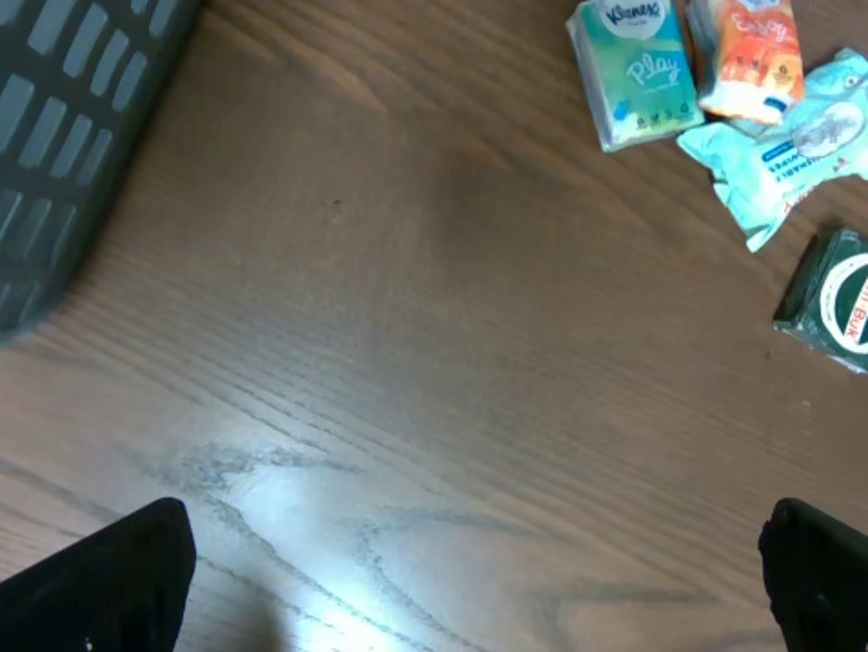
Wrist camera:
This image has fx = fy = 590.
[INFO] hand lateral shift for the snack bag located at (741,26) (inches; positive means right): 5.2
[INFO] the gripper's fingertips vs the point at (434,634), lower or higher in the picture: higher
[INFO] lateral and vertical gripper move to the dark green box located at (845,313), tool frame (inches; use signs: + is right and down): (8.1, 2.5)
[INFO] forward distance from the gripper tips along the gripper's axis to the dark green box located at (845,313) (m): 0.223
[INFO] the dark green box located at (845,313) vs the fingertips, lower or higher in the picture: higher
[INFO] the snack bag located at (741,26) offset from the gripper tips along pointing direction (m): 0.255
